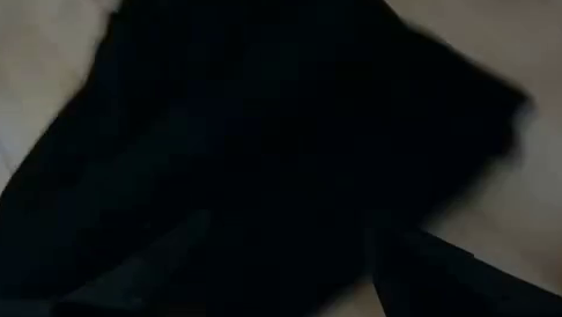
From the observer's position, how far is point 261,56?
0.207m

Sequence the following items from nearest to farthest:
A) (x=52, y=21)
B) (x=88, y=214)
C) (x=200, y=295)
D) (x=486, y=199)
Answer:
1. (x=200, y=295)
2. (x=486, y=199)
3. (x=88, y=214)
4. (x=52, y=21)

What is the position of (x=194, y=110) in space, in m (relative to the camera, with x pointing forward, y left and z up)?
(0.217, 0.051, 0.028)

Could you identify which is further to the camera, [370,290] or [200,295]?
[370,290]

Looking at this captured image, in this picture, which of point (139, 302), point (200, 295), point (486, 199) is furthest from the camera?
point (486, 199)

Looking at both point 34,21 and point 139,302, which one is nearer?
point 139,302

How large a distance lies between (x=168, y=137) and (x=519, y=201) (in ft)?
0.585

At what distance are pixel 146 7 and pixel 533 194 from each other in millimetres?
243

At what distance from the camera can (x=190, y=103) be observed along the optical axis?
220mm

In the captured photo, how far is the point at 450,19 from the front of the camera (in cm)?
17.5

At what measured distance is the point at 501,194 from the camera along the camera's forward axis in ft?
0.505

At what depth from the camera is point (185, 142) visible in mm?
214

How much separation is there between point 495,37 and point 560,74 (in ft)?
0.096

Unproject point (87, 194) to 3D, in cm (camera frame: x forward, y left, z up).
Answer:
(23.5, 12.5, -2.3)

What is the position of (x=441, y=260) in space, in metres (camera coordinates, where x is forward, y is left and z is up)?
(0.074, -0.031, -0.020)

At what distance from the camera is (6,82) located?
0.297m

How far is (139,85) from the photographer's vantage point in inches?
9.38

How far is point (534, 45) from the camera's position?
160 millimetres

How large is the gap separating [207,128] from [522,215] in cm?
15.4

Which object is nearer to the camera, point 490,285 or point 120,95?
point 490,285

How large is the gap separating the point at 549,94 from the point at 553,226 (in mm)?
53

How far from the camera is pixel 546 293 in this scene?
0.063 meters

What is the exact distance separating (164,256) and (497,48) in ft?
0.535
